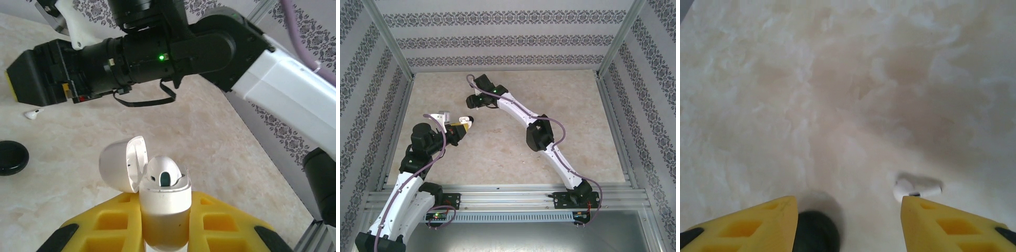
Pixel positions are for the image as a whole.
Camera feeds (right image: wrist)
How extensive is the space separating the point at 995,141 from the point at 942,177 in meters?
0.04

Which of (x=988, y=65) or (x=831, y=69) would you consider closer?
(x=988, y=65)

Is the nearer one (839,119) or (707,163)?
(839,119)

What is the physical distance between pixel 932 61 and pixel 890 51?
0.122 feet

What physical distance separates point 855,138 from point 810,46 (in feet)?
0.36

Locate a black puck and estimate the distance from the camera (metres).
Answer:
[818,231], 0.155 metres

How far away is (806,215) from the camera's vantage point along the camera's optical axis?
6.43 inches

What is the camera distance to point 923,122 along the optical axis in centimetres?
16.0

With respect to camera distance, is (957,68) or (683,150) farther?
(683,150)

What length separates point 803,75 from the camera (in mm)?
212

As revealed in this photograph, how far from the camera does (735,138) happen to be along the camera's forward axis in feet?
0.75

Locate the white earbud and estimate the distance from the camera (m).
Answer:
(918, 187), 0.153 m

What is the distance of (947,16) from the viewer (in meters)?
0.17

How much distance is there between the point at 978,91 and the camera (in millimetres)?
151

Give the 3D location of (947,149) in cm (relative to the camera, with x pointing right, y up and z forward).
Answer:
(7.3, -1.6, 15.1)

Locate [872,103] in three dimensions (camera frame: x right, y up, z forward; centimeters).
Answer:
(2.1, 2.1, 17.9)

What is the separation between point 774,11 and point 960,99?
231 mm

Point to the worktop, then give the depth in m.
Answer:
[837, 79], 0.196 m

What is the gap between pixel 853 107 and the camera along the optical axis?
7.27 inches

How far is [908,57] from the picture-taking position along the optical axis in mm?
175
